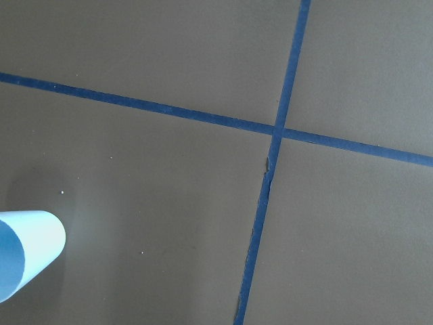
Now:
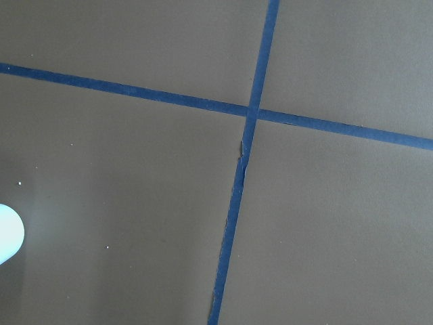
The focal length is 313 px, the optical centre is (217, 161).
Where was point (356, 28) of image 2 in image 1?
[374, 57]
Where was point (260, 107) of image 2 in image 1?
[285, 126]
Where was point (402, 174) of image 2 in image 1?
[415, 190]
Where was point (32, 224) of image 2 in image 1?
[73, 230]
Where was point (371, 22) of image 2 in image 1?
[388, 51]
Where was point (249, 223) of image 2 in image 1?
[274, 233]
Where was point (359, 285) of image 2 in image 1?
[374, 292]
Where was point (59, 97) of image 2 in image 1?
[100, 114]
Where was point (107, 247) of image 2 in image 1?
[141, 252]
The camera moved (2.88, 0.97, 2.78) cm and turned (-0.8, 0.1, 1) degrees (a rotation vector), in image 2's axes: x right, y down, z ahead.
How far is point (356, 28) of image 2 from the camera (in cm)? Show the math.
Match in image 1: (374, 57)
Lens distortion: small
Without the rotation = (374, 57) rotated by (0.8, -0.1, -1) degrees = (372, 49)
Parallax in y = 49 − 28 = 21 px
Pixels from centre = 49 − 161 = -112 px
Depth = (focal length × move down − pixels from centre × move ahead) ÷ parallax = (313 × 0.97 − (-112) × 2.78) ÷ 21 = (303.61 − (-311.36)) ÷ 21 = 614.97 ÷ 21 = 29.3 cm
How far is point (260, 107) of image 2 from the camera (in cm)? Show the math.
Match in image 1: (285, 126)
Lens distortion: small
Without the rotation = (285, 126) rotated by (0.8, -0.1, -1) degrees = (284, 120)
Parallax in x = 284 − 260 = 24 px
Pixels from centre = 284 − 217 = 67 px
Depth = (focal length × move right − pixels from centre × move ahead) ÷ parallax = (313 × 2.88 − 67 × 2.78) ÷ 24 = (901.44 − 186.26) ÷ 24 = 715.18 ÷ 24 = 29.8 cm
